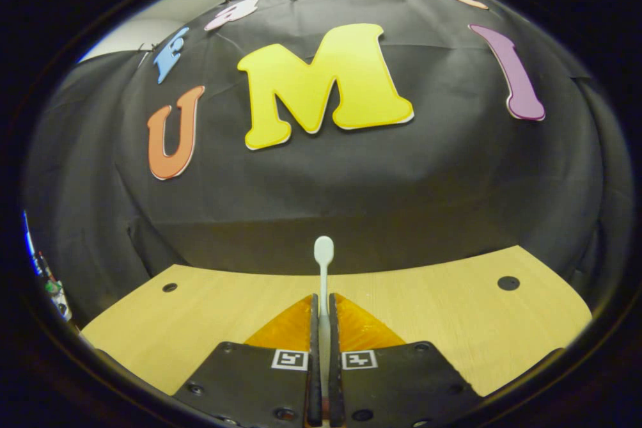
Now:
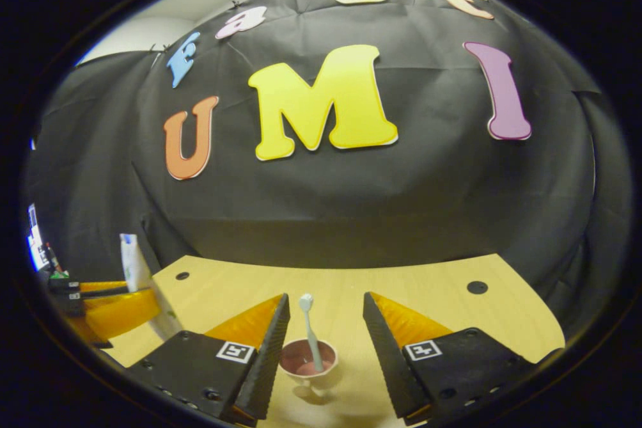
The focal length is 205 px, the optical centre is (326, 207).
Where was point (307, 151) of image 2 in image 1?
[307, 134]
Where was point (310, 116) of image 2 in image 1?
[309, 95]
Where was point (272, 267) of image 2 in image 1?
[269, 275]
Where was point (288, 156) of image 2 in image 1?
[284, 142]
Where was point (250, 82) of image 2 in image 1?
[239, 66]
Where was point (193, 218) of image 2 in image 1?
[178, 222]
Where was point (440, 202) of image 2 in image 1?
[463, 189]
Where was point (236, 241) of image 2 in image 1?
[227, 246]
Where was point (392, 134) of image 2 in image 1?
[407, 111]
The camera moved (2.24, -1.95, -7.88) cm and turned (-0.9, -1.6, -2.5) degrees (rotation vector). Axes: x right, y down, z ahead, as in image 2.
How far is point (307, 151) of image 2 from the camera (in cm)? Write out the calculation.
Same point in image 1: (307, 134)
Lens distortion: too large to triangulate
Estimated depth ≈ 43.2 cm
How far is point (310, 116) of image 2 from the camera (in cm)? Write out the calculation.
Same point in image 1: (309, 95)
Lens distortion: too large to triangulate
Estimated depth ≈ 40.7 cm
